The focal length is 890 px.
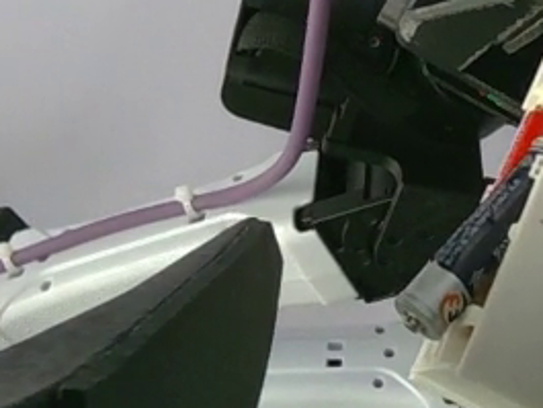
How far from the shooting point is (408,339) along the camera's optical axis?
0.481 metres

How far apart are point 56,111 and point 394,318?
364 millimetres

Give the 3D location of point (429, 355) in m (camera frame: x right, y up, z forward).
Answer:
(0.028, -0.026, 0.155)

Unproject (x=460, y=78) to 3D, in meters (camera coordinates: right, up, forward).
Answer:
(0.053, 0.035, 0.245)

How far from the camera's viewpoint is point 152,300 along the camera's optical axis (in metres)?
0.112

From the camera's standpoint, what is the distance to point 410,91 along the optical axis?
1.119 feet

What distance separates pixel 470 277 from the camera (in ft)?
0.500

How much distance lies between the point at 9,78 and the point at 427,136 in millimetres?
460

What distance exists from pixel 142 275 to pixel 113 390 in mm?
326

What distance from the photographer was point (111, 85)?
73.1 cm

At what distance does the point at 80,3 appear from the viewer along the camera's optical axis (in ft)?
2.293

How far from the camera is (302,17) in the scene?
1.045 ft

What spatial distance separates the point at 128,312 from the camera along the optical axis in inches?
4.26

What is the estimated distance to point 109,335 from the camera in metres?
0.101

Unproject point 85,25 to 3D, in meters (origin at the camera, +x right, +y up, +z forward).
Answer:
(-0.137, 0.136, 0.708)
